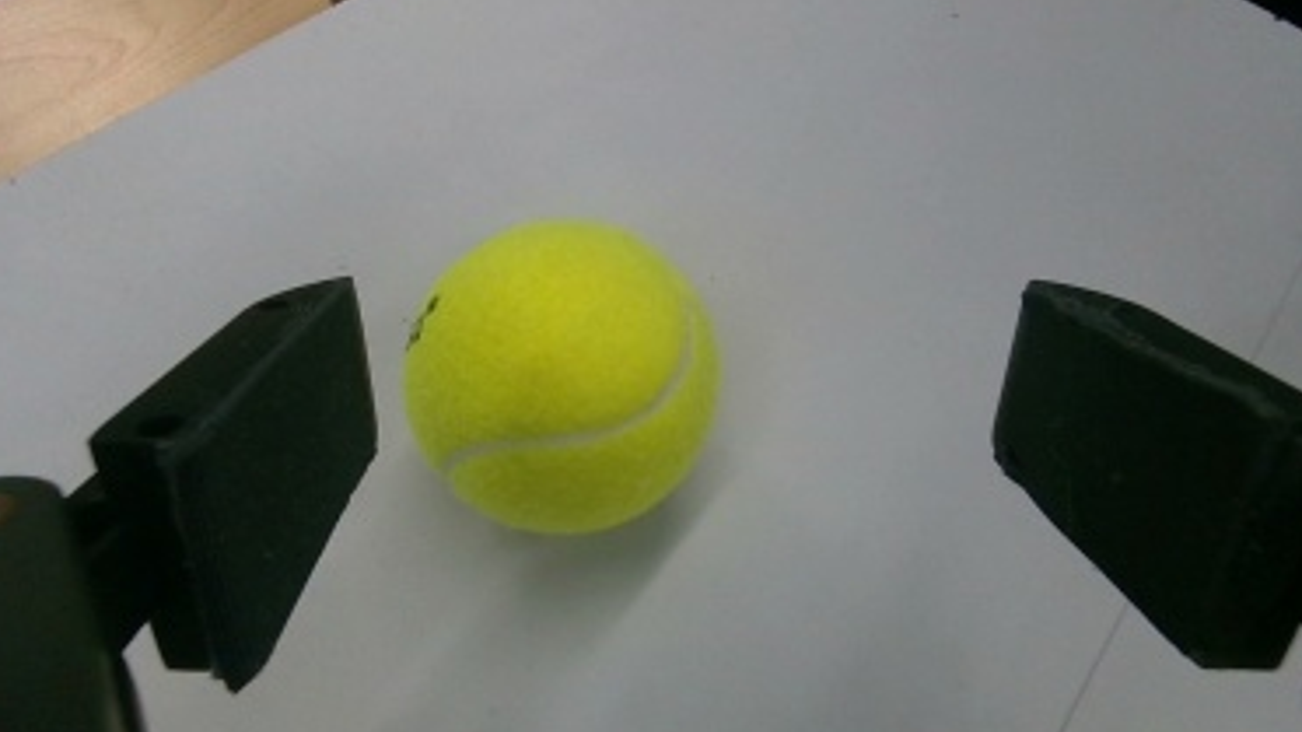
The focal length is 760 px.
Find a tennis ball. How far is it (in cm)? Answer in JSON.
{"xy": [561, 355], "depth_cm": 13.4}
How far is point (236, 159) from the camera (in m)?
0.221
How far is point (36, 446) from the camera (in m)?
0.177
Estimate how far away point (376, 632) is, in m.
0.165
